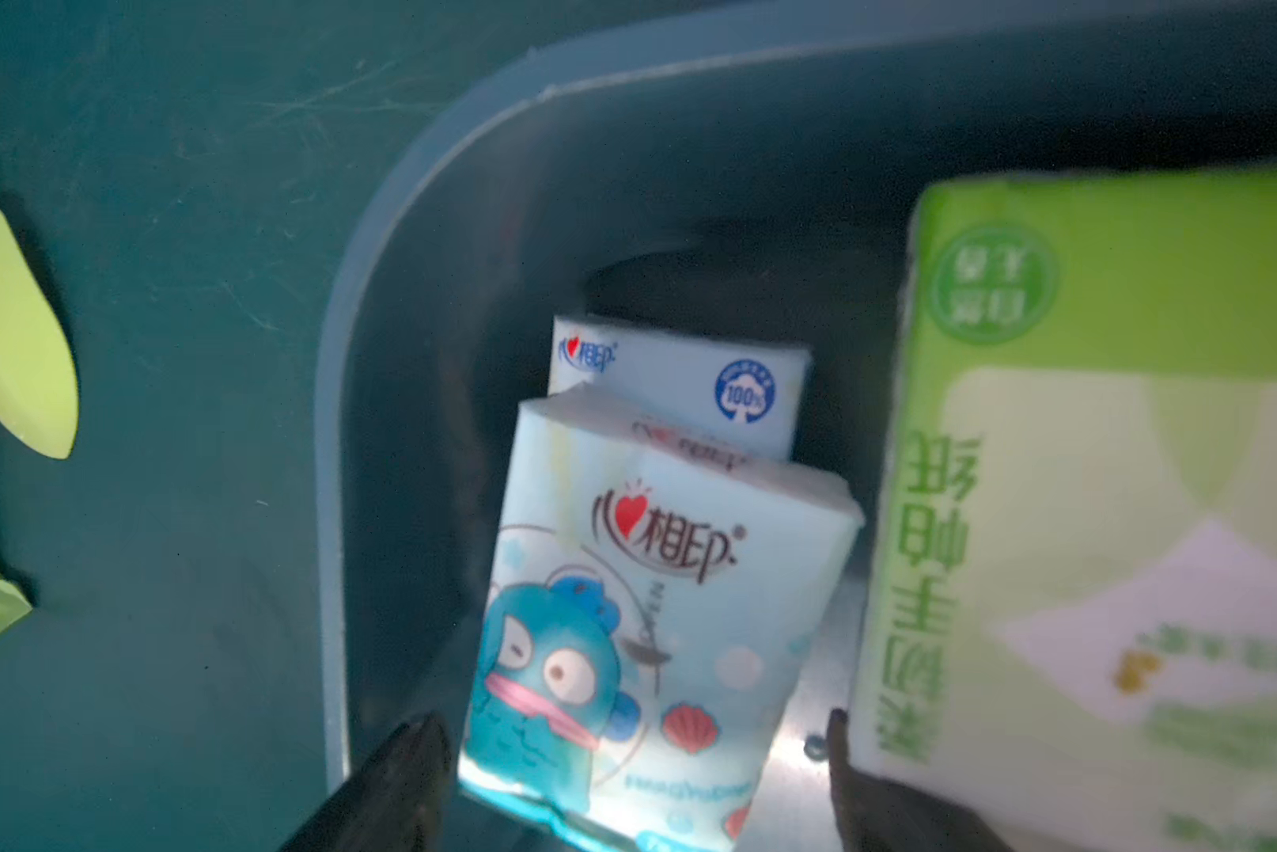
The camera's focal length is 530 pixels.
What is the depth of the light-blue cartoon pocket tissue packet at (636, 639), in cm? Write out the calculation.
True span: about 4.8 cm
Edge pixels: (489, 583), (789, 698)
Span in the image = sqrt((789 - 489)^2 + (698 - 583)^2) = 321 px
Depth = focal length * true span / span in the image = 530 * 4.8 / 321 = 7.9 cm
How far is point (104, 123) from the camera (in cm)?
19.2
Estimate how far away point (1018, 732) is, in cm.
6.3
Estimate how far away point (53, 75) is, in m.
0.20
